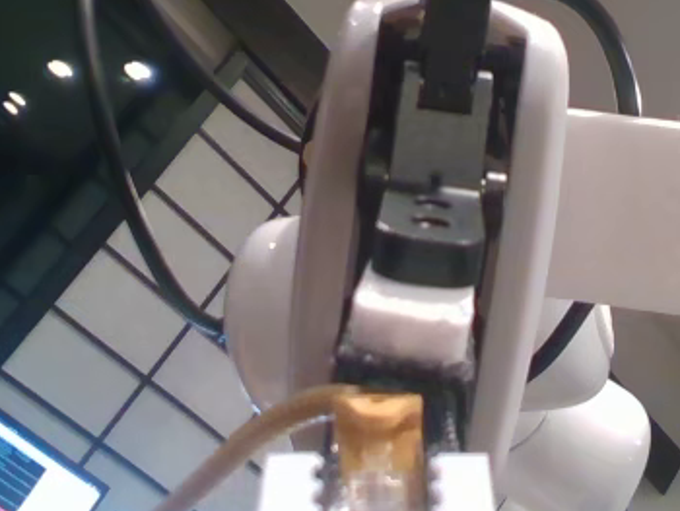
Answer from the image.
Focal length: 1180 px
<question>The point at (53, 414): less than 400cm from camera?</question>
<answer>Yep</answer>
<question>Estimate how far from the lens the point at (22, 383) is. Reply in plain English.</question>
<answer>The point at (22, 383) is at a depth of 274cm.</answer>
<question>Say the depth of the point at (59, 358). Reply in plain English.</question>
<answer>The point at (59, 358) is at a depth of 279cm.</answer>
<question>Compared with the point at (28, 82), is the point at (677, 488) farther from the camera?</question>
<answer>Yep</answer>
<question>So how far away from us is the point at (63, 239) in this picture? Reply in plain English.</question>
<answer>The camera sees the point at (63, 239) at a depth of 300cm.</answer>
